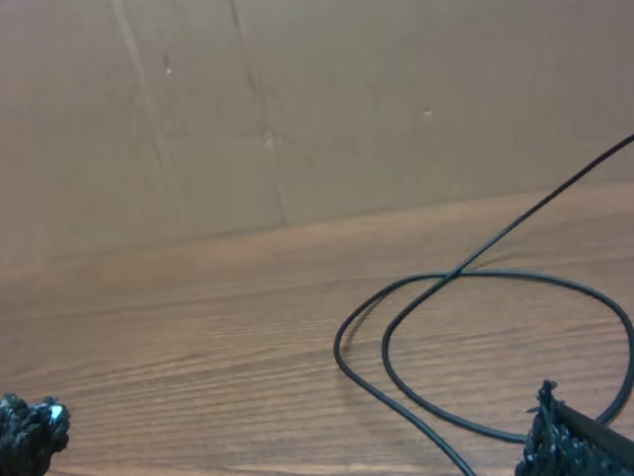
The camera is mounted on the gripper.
From where this photo was taken, how far away is pixel (184, 375)?
=> 417 mm
What's the distance from my viewpoint to pixel (313, 177)?
=> 627 mm
I want the depth gap: how far behind pixel (508, 449) is pixel (51, 172)?
=> 383 mm
How far from pixel (184, 375) is pixel (149, 381)?
=> 32 mm
How far is pixel (149, 381) from me, looking through this camera?
=> 419 mm
